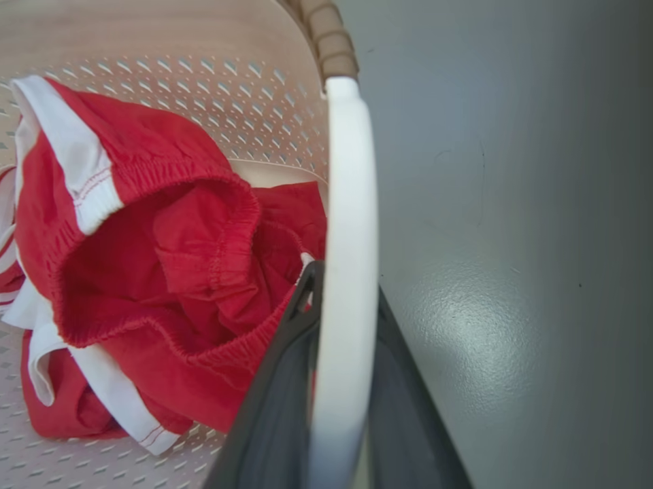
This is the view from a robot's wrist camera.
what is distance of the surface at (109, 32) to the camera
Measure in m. Maybe 0.155 m.
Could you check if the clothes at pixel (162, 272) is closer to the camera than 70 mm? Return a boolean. false
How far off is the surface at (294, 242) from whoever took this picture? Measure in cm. 17.0 cm from the camera.
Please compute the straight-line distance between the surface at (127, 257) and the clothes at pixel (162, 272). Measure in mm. Looks like 16 mm.
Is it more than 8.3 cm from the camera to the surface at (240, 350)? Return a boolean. true
